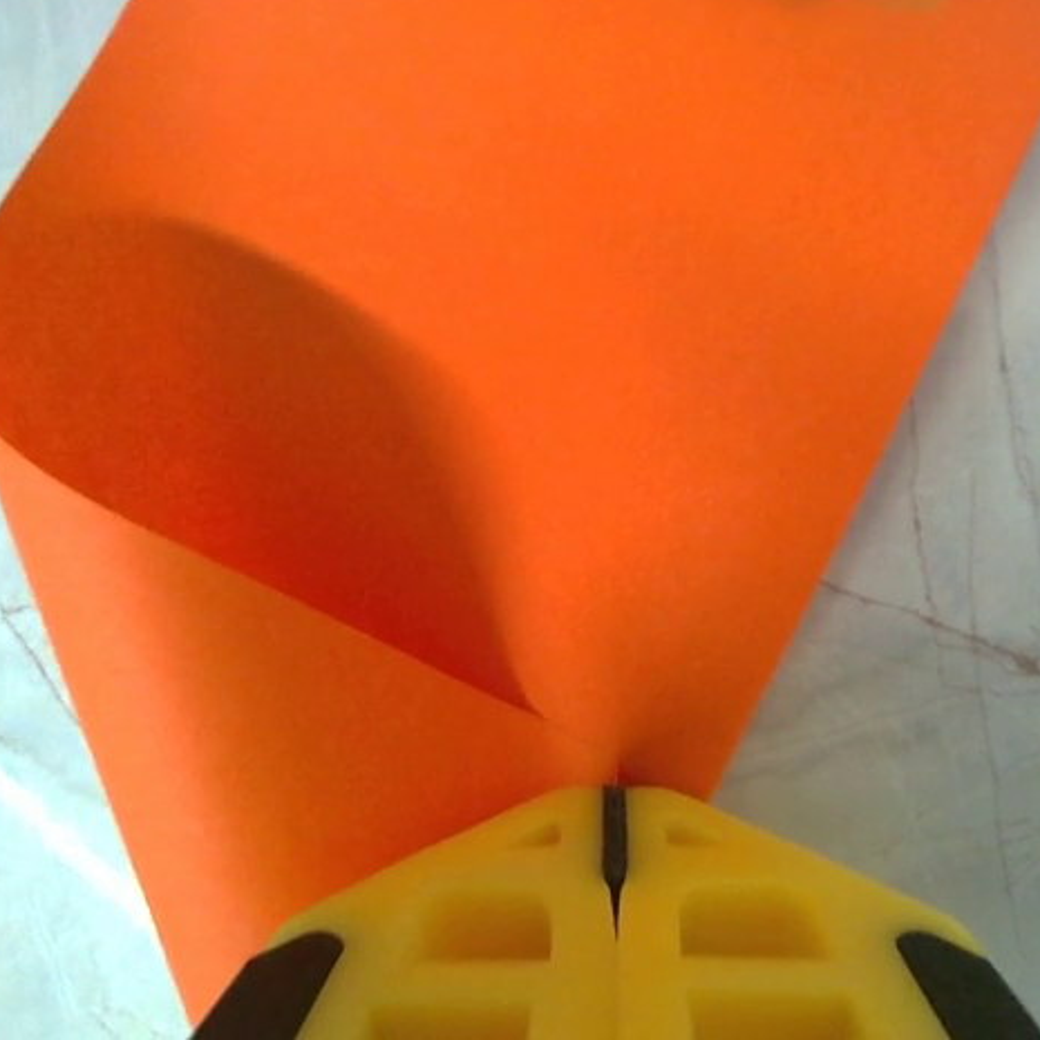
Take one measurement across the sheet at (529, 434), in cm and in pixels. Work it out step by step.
Actual size ≈ 9.8 cm
Opposite edges: (13, 187), (822, 574)
Size in pixels = sqrt((822 - 13)^2 + (574 - 187)^2) = 897 px
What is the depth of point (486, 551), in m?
0.09
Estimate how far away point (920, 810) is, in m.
0.09
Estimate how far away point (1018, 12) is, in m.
0.08
